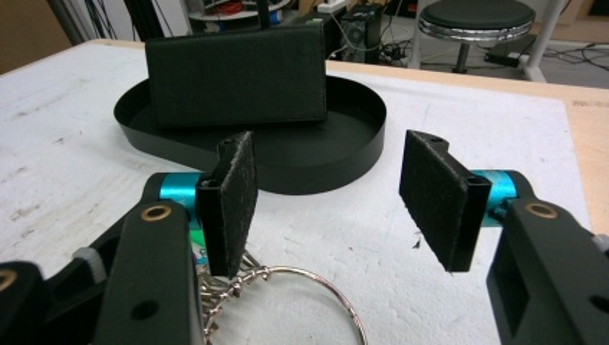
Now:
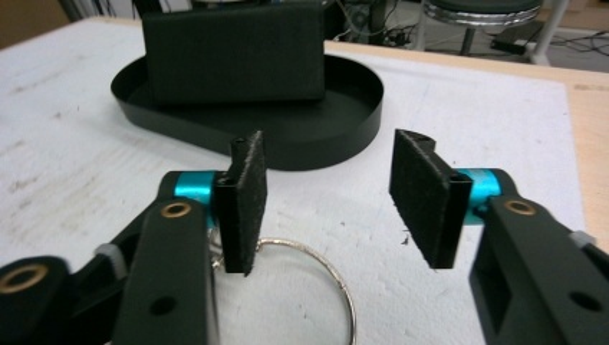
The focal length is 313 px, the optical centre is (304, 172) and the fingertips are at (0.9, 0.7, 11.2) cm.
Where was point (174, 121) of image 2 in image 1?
[177, 145]
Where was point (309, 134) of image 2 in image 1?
[312, 156]
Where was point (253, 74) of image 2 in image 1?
[255, 96]
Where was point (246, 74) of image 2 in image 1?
[248, 96]
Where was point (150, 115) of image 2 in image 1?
[152, 139]
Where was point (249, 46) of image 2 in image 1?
[250, 69]
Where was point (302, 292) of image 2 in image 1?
[312, 322]
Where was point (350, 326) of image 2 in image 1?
out of view
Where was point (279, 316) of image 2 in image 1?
out of view
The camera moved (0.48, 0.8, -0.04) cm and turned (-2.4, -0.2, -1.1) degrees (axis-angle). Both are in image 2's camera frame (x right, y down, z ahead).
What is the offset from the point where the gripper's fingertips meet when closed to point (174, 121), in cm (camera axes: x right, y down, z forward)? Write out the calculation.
Match in image 1: (177, 145)
Lens distortion: small
Without the rotation = (177, 145) rotated by (2.4, 0.2, 1.1) degrees = (178, 129)
Shift in y = 129 − 121 = 8 px, too small to triangulate
Depth ≈ 27.4 cm
Right of the camera = (x − centre x) × depth / focal length = (174 − 304) × 27.4 / 313 = -11.4 cm
Down from the camera = (y − centre y) × depth / focal length = (121 − 172) × 27.4 / 313 = -4.5 cm
From the fingertips = (right, down, depth) − fingertips = (-11.4, -4.5, 27.4) − (0.9, 0.7, 11.2) = (-12.3, -5.2, 16.2) cm
If I closed now, would that point be between the fingertips? no
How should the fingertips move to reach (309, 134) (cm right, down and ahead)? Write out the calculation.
Match in image 1: (312, 156)
Lens distortion: small
Without the rotation = (312, 156) rotated by (2.4, 0.2, 1.1) degrees = (314, 143)
Shift in y = 143 − 134 = 9 px, too small to triangulate
Depth ≈ 28.6 cm
Right of the camera = (x − centre x) × depth / focal length = (309 − 304) × 28.6 / 313 = 0.5 cm
Down from the camera = (y − centre y) × depth / focal length = (134 − 172) × 28.6 / 313 = -3.5 cm
From the fingertips = (right, down, depth) − fingertips = (0.5, -3.5, 28.6) − (0.9, 0.7, 11.2) = (-0.4, -4.2, 17.4) cm
If I closed now, would that point be between the fingertips? no
